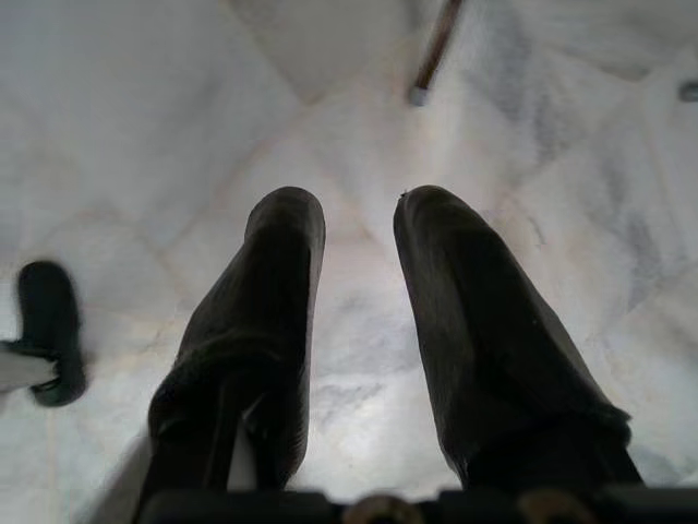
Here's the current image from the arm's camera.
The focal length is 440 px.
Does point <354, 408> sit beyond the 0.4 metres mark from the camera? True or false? true
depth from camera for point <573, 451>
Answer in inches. approx. 2.7 inches
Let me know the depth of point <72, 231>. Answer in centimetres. approx. 58.4 centimetres
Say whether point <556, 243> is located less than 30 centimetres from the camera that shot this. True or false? false
